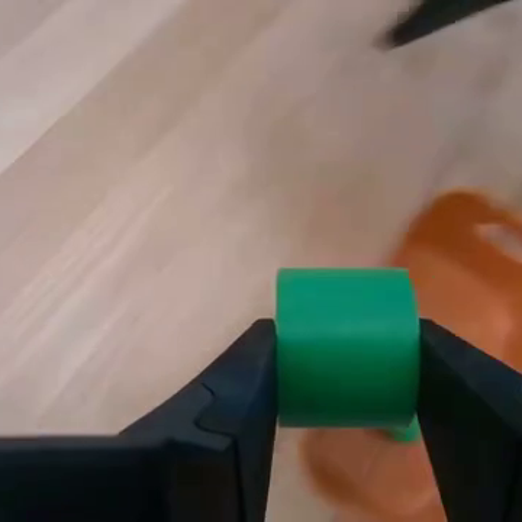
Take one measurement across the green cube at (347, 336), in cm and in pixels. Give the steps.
True span ≈ 3.4 cm
Edges: (347, 268), (347, 428)
Apparent span = 428 - 268 = 160 px
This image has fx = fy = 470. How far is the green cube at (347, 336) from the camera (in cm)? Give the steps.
Depth = focal length · true span / apparent span = 470 · 3.4 / 160 = 10.0 cm
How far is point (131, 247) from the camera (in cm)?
23.9
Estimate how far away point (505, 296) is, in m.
0.265
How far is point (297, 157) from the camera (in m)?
0.274
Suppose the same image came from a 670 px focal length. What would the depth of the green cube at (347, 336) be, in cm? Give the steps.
Depth = focal length · true span / apparent span = 670 · 3.4 / 160 = 14.2 cm
